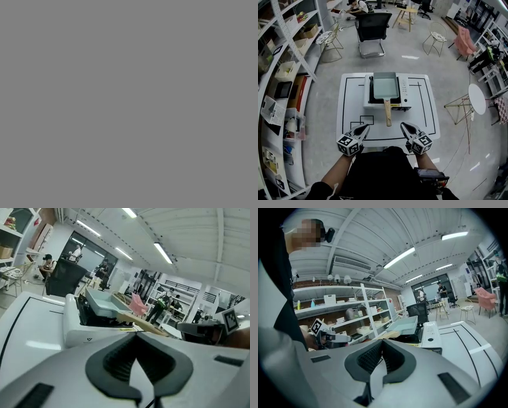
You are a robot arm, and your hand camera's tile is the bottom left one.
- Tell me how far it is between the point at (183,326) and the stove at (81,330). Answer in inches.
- 11.4 in.
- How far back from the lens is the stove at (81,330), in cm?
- 24.4 cm.
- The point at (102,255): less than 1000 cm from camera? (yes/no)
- Yes.
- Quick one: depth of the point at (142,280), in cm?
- 461.4 cm.
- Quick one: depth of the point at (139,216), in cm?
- 154.6 cm.
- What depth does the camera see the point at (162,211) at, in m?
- 1.111 m.
